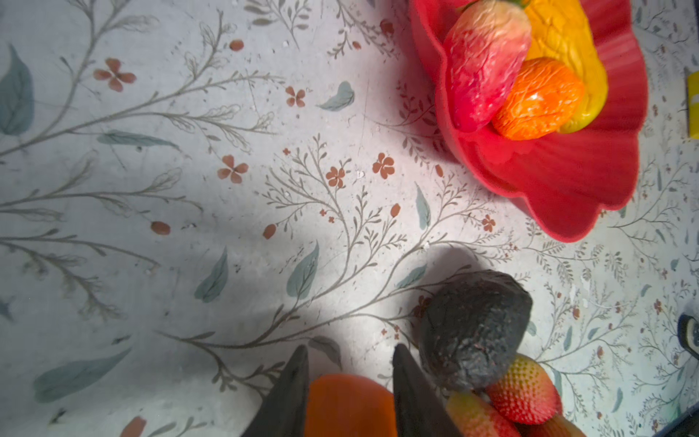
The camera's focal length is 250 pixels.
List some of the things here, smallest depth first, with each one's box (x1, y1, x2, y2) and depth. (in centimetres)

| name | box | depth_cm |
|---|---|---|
| dark avocado | [419, 270, 532, 391] | 13.1 |
| pink mango | [443, 0, 532, 132] | 15.0 |
| orange wrinkled fruit | [492, 58, 585, 140] | 17.7 |
| yellow plastic object | [525, 0, 608, 133] | 18.1 |
| red scalloped bowl | [410, 0, 648, 242] | 20.6 |

